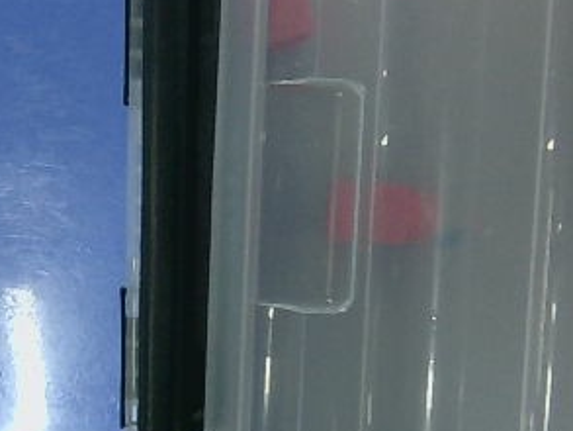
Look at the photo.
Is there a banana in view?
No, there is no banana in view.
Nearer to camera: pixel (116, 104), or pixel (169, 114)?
pixel (169, 114)
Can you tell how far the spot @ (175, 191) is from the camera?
13.0 inches
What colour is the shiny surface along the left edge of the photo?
Blue
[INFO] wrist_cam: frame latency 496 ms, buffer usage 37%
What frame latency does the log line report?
496 ms
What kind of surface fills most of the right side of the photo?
Translucent, ridged plastic
